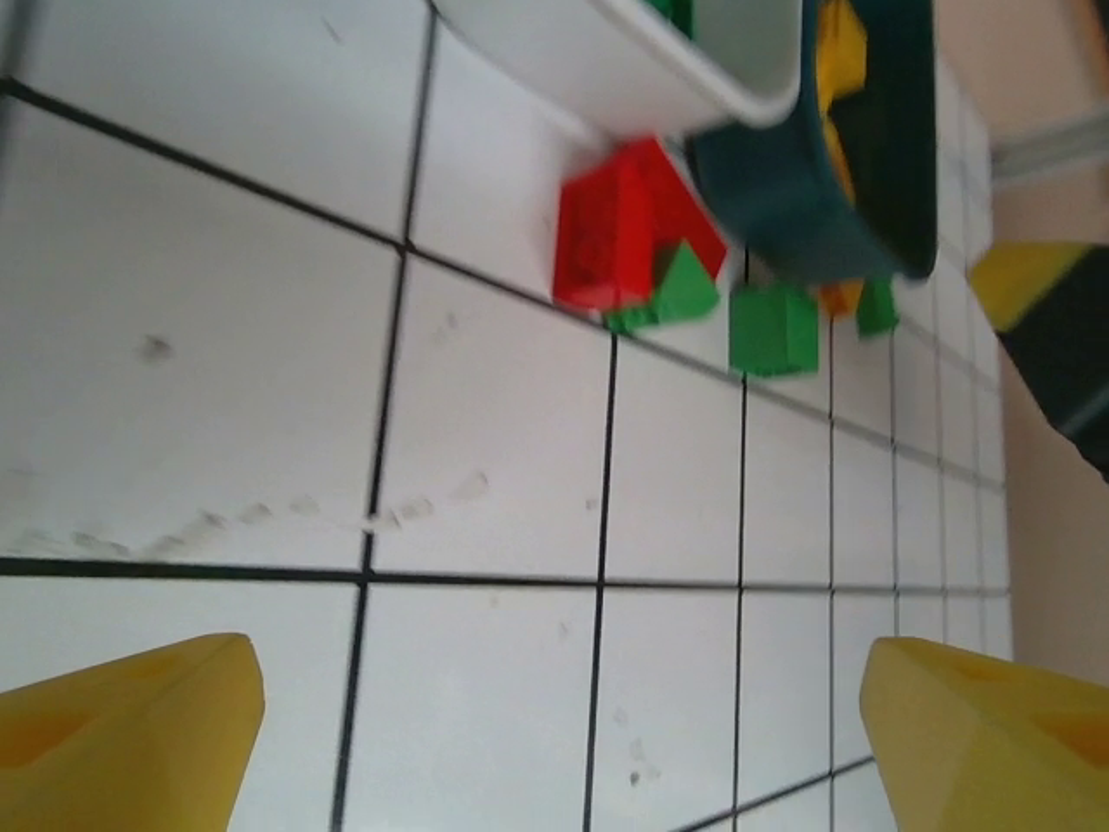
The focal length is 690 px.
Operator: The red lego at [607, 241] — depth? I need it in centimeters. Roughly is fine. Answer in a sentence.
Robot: The red lego at [607, 241] sits 24 centimeters from the camera.
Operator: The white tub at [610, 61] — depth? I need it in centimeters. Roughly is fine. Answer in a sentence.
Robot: The white tub at [610, 61] sits 23 centimeters from the camera.
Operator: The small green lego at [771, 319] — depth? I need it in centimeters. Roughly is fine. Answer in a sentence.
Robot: The small green lego at [771, 319] sits 32 centimeters from the camera.
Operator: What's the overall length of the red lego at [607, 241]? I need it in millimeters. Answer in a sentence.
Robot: The maximum extent of the red lego at [607, 241] is roughly 53 millimeters.
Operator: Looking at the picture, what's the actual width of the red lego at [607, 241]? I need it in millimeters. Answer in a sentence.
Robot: Measured across, the red lego at [607, 241] comes to 35 millimeters.
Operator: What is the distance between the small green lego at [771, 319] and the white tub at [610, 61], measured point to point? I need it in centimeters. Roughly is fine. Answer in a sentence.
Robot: The direct distance between the small green lego at [771, 319] and the white tub at [610, 61] works out to 15 centimeters.
